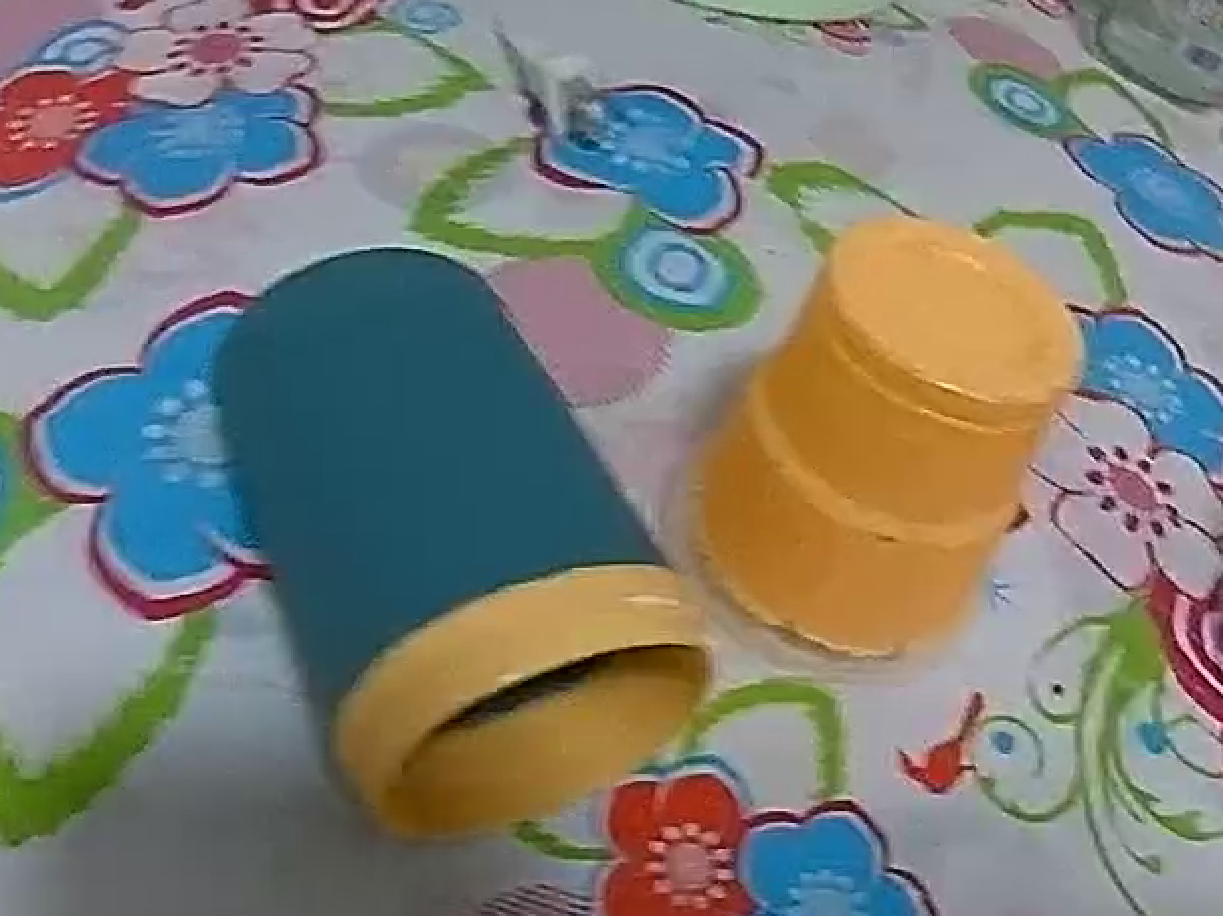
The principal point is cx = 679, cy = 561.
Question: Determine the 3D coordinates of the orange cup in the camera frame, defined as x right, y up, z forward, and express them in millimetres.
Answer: (30, 23, 230)

